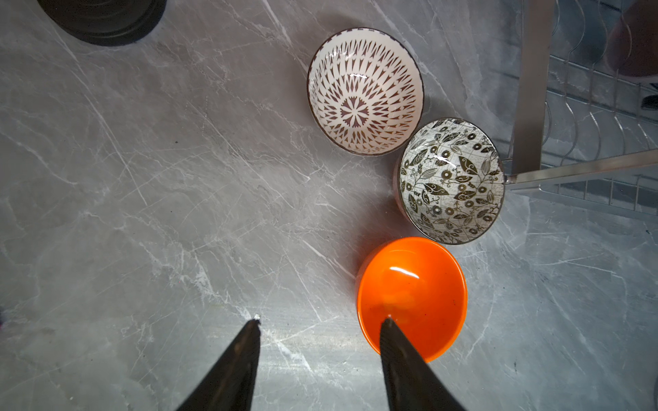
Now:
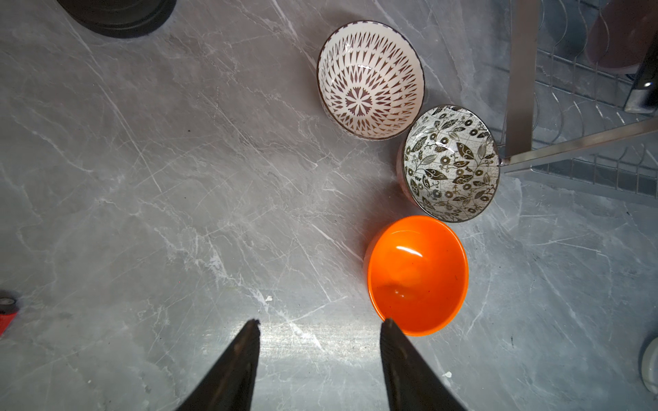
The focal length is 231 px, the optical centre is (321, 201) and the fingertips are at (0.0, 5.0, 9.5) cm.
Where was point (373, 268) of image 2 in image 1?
[365, 290]
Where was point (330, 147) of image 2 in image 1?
[324, 159]
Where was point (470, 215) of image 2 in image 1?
[471, 236]
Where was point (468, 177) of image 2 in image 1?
[470, 193]
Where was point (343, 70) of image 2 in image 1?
[338, 79]
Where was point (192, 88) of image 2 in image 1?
[180, 97]
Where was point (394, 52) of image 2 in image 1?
[392, 61]
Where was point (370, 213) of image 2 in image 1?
[365, 229]
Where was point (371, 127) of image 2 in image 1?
[367, 140]
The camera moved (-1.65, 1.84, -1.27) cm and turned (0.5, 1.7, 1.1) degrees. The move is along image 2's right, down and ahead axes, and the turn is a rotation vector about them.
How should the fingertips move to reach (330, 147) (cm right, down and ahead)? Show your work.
Same point in image 1: (324, 159)
Lens distortion: small
With the camera's turn undone = (324, 159) rotated by (-0.5, -1.7, -1.1) degrees = (316, 161)
Shift in x = 316 - 330 = -14 px
Pixels from centre = 316 - 321 = -5 px
Depth = (focal length · move right - pixels from centre · move ahead) / shift = (231 · (-1.65) - (-5) · (-1.27)) / (-14) = (-381.15 - 6.35) / (-14) = -387.5 / (-14) = 27.7 cm
Right of the camera ≈ 1.0 cm
Down from the camera ≈ -6.1 cm
Offset = (right, down, depth) - fingertips = (1.0, -6.1, 27.7) - (0.0, 5.0, 9.5) = (1.0, -11.1, 18.2) cm
If I closed now, would that point be between the fingertips? no
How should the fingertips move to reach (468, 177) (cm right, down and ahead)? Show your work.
Same point in image 1: (470, 193)
Lens distortion: small
With the camera's turn undone = (470, 193) rotated by (-0.5, -1.7, -1.1) degrees = (460, 192)
Shift in y = 192 - 177 = 15 px
Pixels from centre = 192 - 201 = -9 px
Depth = (focal length · move down - pixels from centre · move ahead) / shift = (231 · 1.84 - (-9) · (-1.27)) / 15 = (425.04 - 11.43) / 15 = 413.61 / 15 = 27.6 cm
Right of the camera ≈ 17.6 cm
Down from the camera ≈ -2.7 cm
Offset = (right, down, depth) - fingertips = (17.6, -2.7, 27.6) - (0.0, 5.0, 9.5) = (17.6, -7.7, 18.1) cm
If I closed now, would that point be between the fingertips? no
